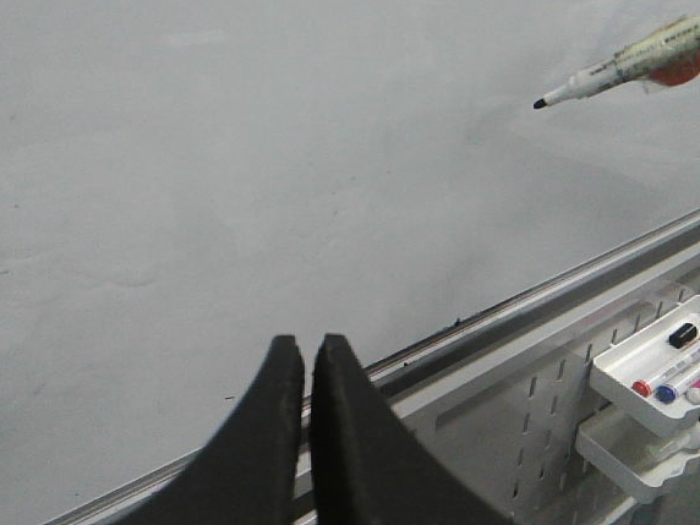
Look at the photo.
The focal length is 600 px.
left/right shift for the marker @ x=666, y=59: Right: 17.0 cm.
the marker @ x=666, y=59 offset from the gripper tips along pointing direction: 19.1 cm.
